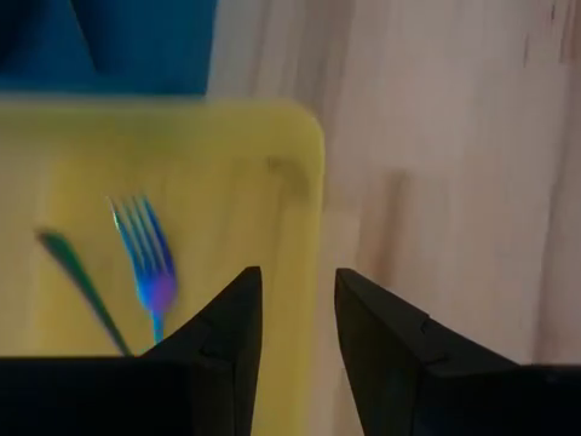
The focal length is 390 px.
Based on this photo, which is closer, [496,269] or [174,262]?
[496,269]

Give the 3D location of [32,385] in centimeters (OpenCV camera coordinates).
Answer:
(-2.3, 1.5, 3.4)

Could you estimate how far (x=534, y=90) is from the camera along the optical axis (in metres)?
0.21

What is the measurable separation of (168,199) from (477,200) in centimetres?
16.8

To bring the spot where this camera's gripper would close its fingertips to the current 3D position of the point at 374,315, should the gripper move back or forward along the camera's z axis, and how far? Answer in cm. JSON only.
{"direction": "back", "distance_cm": 3.0}

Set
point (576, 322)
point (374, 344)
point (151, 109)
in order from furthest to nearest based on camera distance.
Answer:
point (151, 109)
point (576, 322)
point (374, 344)

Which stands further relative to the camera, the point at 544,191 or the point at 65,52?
the point at 65,52

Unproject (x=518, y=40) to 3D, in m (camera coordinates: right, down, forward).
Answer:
(0.119, -0.093, 0.209)

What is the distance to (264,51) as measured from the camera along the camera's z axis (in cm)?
22.6

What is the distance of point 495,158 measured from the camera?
20.6cm

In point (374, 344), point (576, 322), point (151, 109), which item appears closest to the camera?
point (374, 344)

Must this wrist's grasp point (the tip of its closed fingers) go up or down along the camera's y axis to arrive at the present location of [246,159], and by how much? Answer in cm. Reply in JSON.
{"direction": "up", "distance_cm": 5.3}

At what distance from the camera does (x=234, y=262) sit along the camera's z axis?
0.22 meters

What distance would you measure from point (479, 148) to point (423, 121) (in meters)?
0.03

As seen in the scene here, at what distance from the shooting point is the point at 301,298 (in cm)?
21.3

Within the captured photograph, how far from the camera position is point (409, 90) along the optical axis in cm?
21.4

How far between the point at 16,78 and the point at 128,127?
0.294 ft

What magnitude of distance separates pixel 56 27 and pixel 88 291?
0.555 feet

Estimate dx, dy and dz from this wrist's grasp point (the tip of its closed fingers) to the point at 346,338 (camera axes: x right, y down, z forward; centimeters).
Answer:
(0.9, 0.9, -1.4)

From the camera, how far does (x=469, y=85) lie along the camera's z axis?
0.21 meters

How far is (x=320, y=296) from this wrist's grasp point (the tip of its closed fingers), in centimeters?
10.5

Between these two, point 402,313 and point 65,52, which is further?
point 65,52

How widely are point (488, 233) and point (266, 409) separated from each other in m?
0.15

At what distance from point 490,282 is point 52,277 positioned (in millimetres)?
248

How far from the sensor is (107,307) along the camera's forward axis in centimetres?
22.5

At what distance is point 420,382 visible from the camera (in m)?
0.06

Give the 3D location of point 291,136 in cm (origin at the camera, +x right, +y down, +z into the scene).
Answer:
(0.0, -4.5, 21.9)
